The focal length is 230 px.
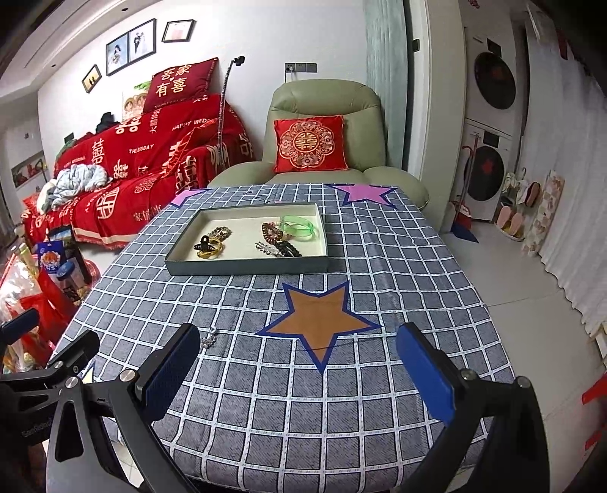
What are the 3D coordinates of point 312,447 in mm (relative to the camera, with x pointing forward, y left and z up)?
(179, -16, -191)

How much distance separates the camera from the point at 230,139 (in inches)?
56.57

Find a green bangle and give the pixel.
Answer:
[298, 226]

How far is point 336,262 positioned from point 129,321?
0.378 m

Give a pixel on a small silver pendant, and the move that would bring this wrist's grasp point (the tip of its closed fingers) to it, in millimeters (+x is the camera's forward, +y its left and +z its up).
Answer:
(209,338), offset (160, 120, -72)

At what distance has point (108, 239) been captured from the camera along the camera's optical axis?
1.302 meters

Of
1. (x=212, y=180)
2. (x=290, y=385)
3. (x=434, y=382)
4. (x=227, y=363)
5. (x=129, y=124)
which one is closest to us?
(x=434, y=382)

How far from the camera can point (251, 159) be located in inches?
67.96

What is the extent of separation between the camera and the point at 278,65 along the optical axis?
1.415m

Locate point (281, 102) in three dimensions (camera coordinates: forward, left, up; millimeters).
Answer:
(1289, 103, 1033)

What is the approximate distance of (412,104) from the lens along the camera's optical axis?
1110 millimetres

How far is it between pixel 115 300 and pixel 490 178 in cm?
234.7

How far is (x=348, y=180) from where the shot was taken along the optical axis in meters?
1.042

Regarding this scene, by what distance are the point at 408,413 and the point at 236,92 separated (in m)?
2.149

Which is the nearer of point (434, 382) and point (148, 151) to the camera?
point (434, 382)

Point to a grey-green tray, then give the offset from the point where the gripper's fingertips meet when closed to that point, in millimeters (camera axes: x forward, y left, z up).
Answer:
[247,265], offset (247, 83, 26)

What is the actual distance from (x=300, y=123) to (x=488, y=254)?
5.291 feet

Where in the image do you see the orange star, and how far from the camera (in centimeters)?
(321, 321), 31.1 centimeters

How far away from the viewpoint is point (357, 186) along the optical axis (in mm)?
715

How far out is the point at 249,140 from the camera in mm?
1769

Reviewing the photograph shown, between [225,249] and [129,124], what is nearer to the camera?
[225,249]
